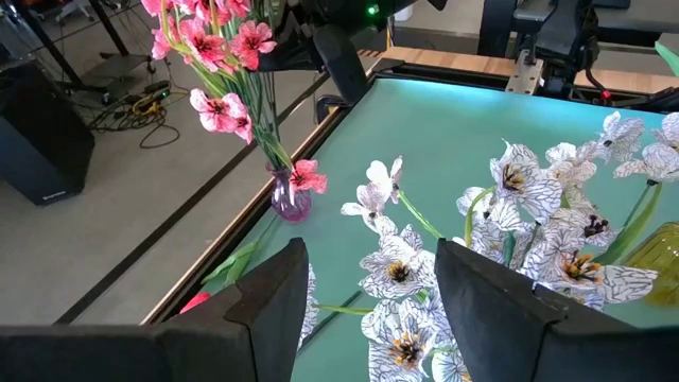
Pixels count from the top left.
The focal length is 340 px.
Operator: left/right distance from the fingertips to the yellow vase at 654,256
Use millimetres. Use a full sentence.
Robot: The left/right gap between the gripper fingers and the yellow vase at 654,256 measures 326 mm to the right.
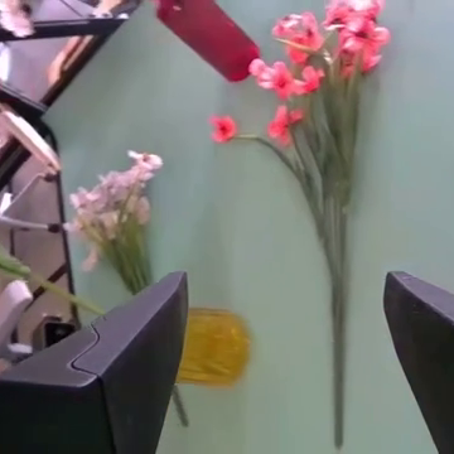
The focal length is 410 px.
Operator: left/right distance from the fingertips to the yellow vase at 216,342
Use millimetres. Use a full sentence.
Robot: The left/right gap between the gripper fingers and the yellow vase at 216,342 measures 45 mm to the left.
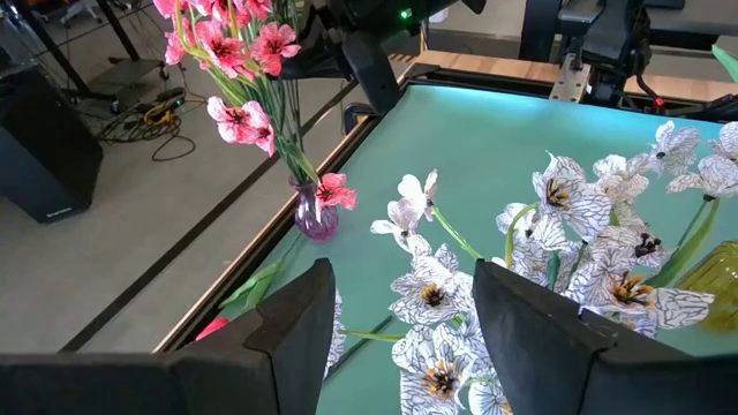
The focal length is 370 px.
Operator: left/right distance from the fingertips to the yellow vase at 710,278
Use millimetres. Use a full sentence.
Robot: The left/right gap between the gripper fingers and the yellow vase at 710,278 measures 326 mm to the right.
